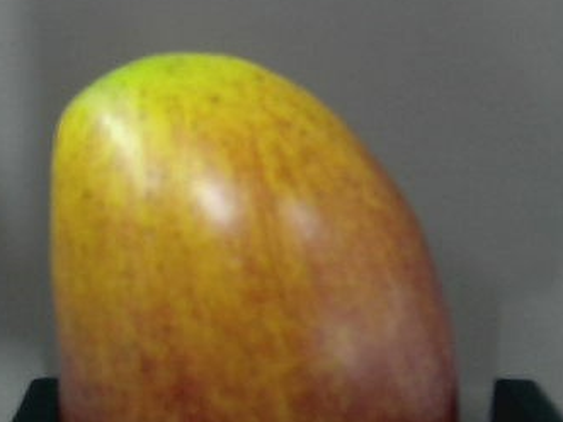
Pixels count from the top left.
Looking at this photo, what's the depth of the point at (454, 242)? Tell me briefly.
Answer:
Along the camera's viewing axis, the point at (454, 242) is 16.3 cm out.
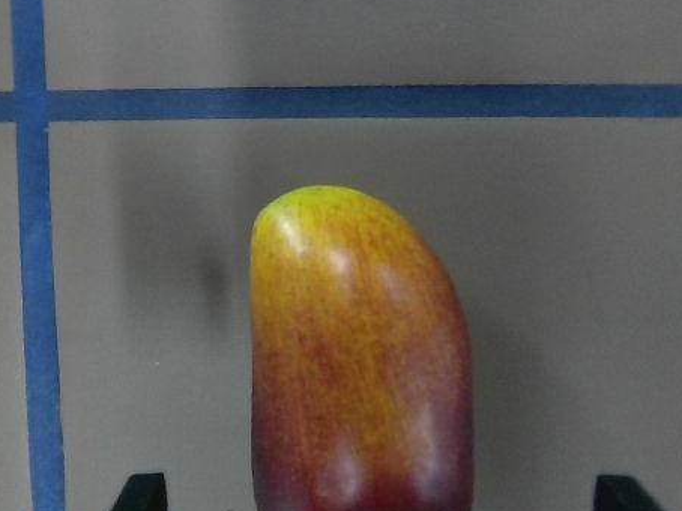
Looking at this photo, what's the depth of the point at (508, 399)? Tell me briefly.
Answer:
Along the camera's viewing axis, the point at (508, 399) is 23.7 cm out.
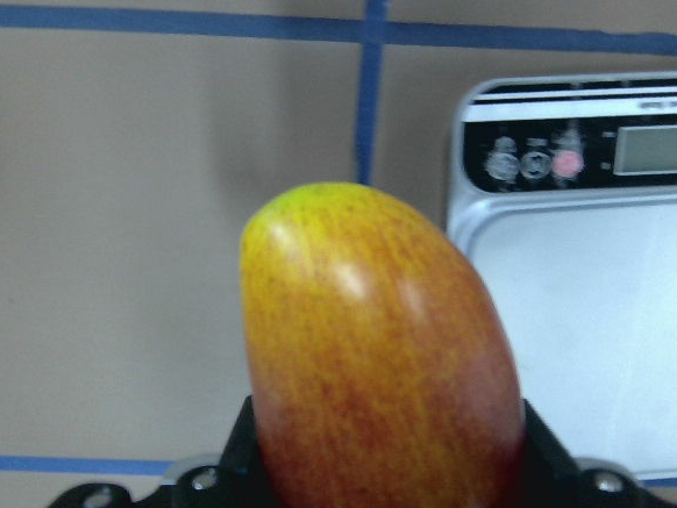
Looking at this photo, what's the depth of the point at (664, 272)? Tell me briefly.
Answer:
Along the camera's viewing axis, the point at (664, 272) is 26.4 cm out.
